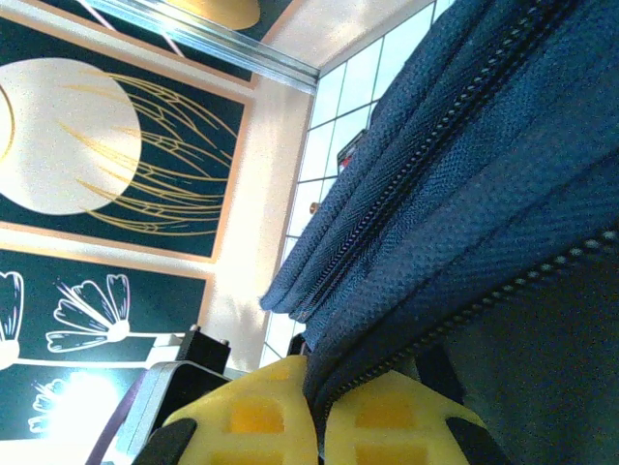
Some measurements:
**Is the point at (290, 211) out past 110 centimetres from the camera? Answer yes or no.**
No.

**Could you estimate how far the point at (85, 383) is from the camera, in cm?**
I'd say 65.5 centimetres.

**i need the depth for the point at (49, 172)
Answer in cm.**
61.9 centimetres or so.

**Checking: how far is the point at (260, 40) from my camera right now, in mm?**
Around 705 millimetres.

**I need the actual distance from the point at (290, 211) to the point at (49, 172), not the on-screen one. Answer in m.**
Best guess: 0.406 metres.

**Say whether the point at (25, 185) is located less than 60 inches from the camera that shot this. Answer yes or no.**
Yes.

